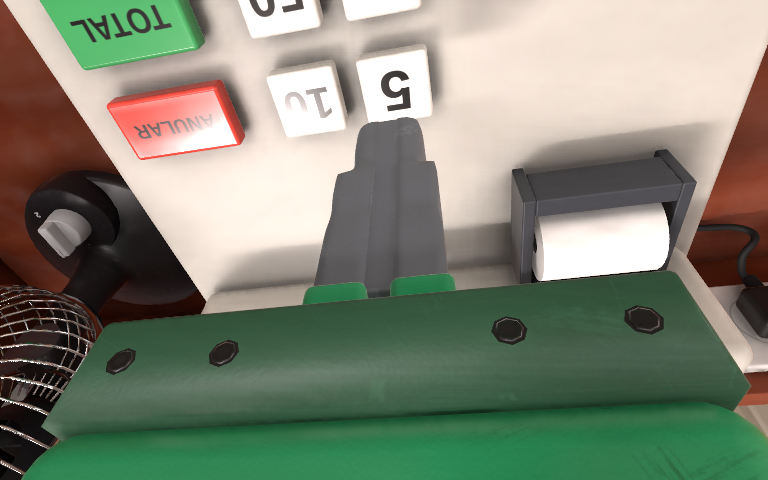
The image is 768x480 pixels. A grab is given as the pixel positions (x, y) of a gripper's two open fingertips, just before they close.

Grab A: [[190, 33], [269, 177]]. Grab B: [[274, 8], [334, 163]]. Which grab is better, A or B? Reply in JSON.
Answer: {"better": "B", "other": "misses"}

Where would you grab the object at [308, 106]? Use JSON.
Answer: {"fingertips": [[271, 8], [345, 163]]}

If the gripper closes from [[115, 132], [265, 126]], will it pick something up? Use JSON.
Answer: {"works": true}

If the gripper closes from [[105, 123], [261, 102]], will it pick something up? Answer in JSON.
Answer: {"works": true}

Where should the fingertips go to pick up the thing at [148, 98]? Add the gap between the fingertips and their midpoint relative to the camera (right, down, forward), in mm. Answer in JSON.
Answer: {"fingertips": [[127, 148], [246, 81]], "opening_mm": 77, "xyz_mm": [-97, -59, 210]}

